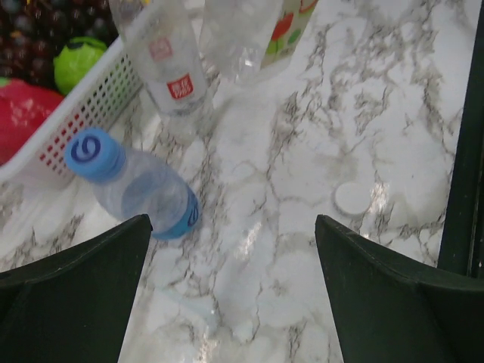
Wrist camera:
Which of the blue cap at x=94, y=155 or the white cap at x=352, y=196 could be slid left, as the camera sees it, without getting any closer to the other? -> the blue cap
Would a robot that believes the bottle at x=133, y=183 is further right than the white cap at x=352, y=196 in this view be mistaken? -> yes
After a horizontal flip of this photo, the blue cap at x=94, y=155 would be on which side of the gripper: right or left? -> right
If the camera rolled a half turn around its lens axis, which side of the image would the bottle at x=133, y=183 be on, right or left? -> right
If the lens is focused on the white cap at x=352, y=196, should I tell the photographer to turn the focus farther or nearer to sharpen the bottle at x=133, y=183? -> nearer
